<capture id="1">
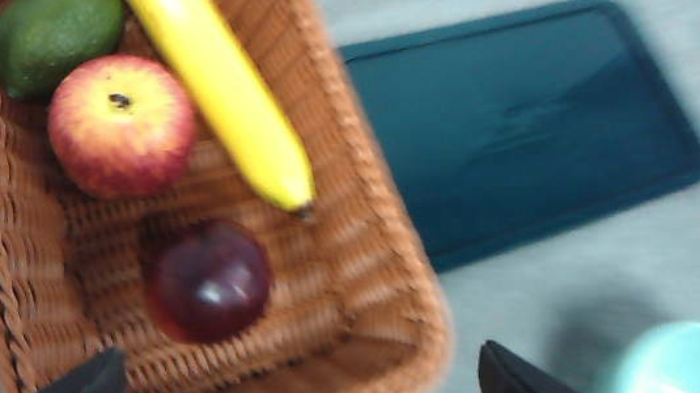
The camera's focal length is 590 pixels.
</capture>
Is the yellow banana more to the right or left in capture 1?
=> Left.
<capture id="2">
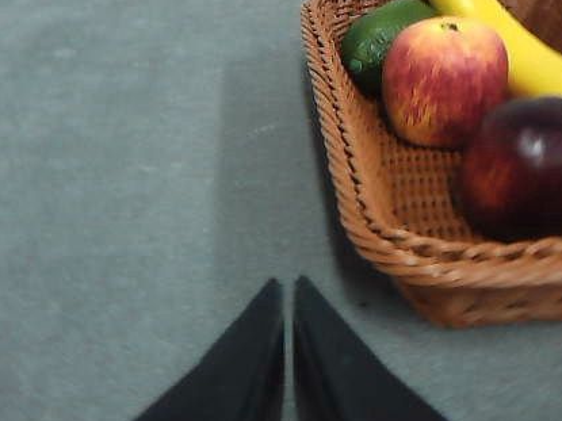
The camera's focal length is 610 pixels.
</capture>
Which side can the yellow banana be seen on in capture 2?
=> Right.
